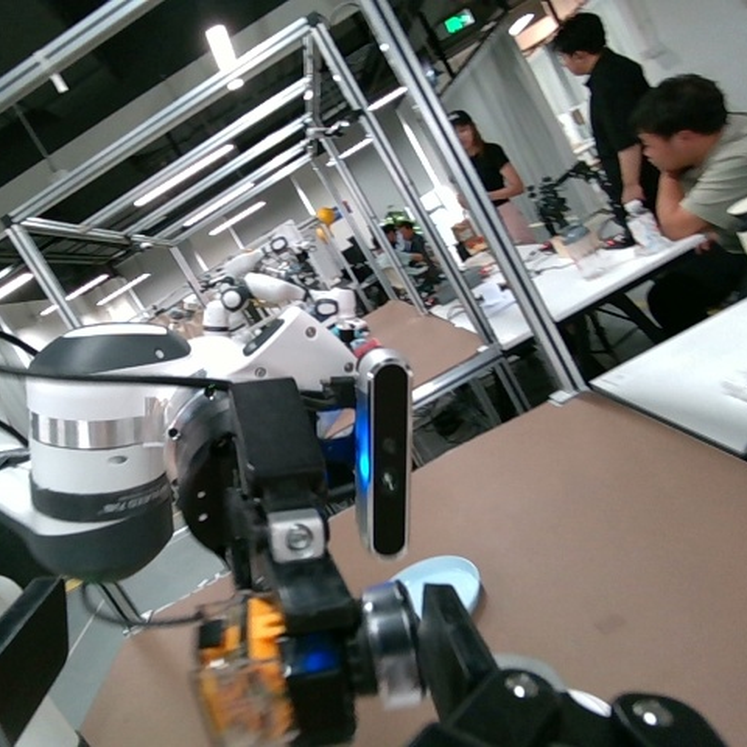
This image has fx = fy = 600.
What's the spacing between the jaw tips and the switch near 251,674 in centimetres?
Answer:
11.8
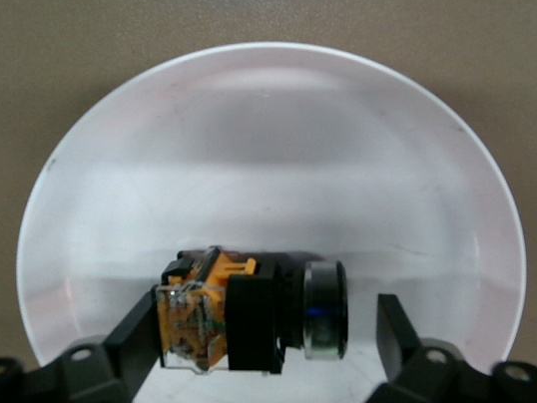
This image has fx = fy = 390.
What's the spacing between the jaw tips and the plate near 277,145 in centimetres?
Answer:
7.0
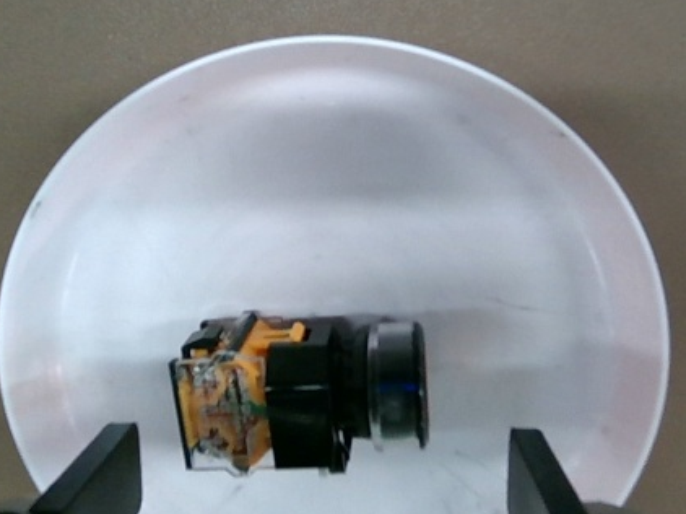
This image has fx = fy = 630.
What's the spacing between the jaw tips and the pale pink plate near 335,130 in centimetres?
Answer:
8.3
